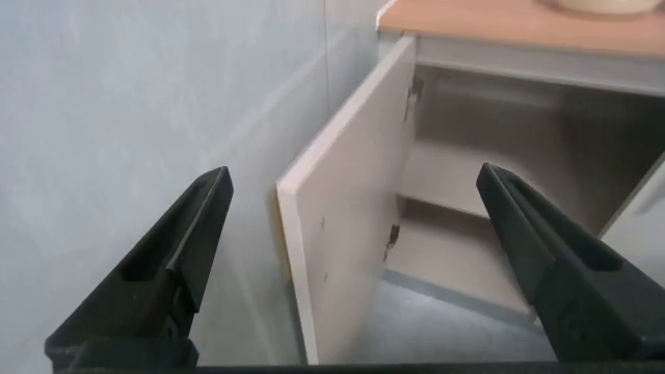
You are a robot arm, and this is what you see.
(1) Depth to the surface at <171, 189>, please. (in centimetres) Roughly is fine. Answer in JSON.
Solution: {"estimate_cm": 21}
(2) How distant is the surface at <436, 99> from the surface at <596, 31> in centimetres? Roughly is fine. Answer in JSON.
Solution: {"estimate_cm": 58}
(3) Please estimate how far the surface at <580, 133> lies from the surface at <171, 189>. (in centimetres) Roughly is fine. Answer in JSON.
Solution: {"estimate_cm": 103}
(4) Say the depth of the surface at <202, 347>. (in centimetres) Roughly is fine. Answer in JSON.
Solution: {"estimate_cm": 30}
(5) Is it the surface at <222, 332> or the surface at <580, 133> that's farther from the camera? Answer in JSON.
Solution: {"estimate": "surface at <580, 133>"}
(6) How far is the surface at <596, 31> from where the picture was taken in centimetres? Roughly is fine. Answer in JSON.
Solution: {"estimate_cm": 44}
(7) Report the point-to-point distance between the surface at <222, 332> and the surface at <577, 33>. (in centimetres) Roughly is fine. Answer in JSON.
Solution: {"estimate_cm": 56}
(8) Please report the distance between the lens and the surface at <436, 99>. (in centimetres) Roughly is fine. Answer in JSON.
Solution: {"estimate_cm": 101}
